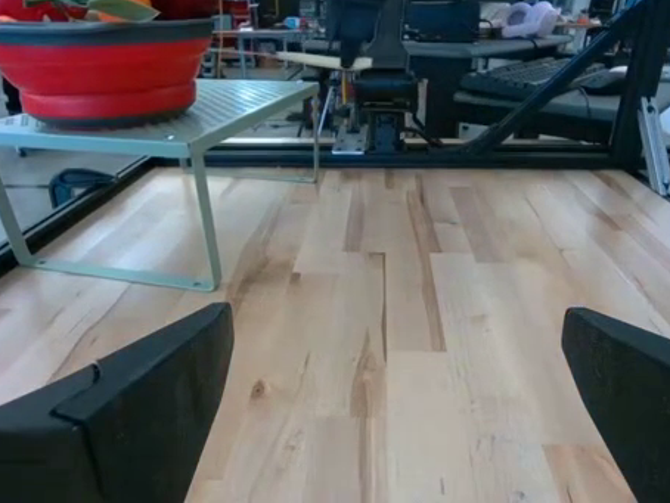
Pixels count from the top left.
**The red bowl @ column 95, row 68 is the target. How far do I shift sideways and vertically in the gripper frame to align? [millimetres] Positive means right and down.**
(-225, -56)

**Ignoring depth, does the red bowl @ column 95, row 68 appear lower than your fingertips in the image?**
no

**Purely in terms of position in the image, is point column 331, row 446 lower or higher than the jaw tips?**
lower

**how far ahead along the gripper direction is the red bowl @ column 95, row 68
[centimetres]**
31.5

